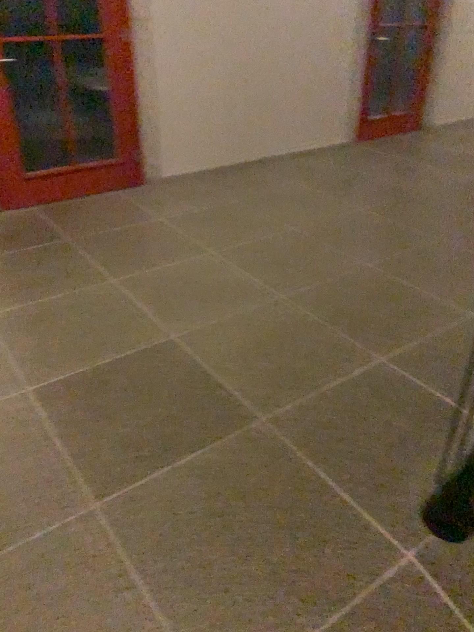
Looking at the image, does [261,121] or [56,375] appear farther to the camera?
[261,121]

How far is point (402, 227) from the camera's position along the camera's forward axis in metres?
3.67

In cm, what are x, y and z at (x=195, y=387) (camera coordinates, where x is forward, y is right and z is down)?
(216, -17, 32)

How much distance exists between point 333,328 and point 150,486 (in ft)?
3.99

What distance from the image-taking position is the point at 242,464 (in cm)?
181

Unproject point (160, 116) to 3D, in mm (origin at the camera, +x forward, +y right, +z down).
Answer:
(4176, -601, -1537)

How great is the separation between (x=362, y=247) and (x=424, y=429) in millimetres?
1650

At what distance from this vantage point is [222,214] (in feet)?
12.6

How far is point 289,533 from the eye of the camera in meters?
1.57

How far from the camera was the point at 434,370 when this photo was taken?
2.26m

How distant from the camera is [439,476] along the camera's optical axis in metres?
1.79

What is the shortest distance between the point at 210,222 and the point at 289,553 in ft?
8.46

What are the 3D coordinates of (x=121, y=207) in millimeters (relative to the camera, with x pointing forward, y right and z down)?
(3928, -861, -762)

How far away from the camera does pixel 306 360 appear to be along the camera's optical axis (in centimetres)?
232

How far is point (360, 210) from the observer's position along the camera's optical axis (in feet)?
12.9

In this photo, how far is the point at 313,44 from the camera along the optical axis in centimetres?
486

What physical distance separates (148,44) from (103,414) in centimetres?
302

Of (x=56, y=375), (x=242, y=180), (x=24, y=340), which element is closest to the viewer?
(x=56, y=375)

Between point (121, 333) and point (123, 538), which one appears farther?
point (121, 333)

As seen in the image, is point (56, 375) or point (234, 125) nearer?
point (56, 375)

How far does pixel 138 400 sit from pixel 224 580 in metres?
0.83

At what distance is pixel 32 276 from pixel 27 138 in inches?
53.2

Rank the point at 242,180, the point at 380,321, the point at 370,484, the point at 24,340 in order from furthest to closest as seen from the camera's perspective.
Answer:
1. the point at 242,180
2. the point at 380,321
3. the point at 24,340
4. the point at 370,484
